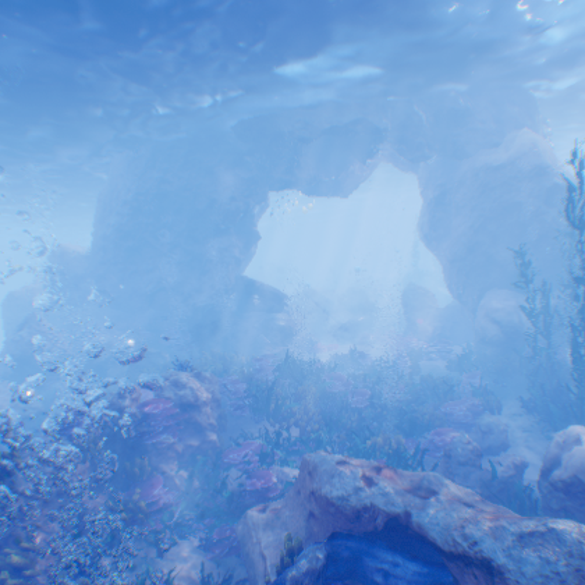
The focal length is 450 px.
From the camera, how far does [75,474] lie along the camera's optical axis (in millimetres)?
9427

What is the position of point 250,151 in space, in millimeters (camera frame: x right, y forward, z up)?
(-2100, 23374, 6879)

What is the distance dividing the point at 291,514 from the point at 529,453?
8034 millimetres

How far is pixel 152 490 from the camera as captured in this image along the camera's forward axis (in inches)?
392

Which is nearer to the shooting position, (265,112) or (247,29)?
(247,29)

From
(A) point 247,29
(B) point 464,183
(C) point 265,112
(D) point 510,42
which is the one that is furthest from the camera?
(B) point 464,183

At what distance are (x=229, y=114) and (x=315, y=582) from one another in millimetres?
19509

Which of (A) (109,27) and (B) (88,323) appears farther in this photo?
(B) (88,323)

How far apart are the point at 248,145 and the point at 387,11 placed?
10624 millimetres

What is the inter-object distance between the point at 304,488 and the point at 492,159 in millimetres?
18599

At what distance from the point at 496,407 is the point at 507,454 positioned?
17.0ft

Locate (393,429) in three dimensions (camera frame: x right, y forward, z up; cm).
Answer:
(334, 1419, -458)

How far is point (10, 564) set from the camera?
787 cm

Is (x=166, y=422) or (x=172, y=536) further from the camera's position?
(x=166, y=422)

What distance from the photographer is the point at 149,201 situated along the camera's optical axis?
24.9m

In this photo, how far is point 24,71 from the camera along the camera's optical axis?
14.8 metres

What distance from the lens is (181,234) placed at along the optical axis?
25.5 m

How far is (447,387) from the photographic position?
659 inches

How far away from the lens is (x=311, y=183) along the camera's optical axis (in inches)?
982

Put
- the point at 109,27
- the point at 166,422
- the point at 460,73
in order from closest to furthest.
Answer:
1. the point at 166,422
2. the point at 109,27
3. the point at 460,73

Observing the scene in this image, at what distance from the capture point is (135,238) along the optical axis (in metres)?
25.5

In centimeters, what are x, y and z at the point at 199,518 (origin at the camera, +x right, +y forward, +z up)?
(-221, 1011, -544)

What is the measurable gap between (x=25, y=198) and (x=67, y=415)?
2839cm
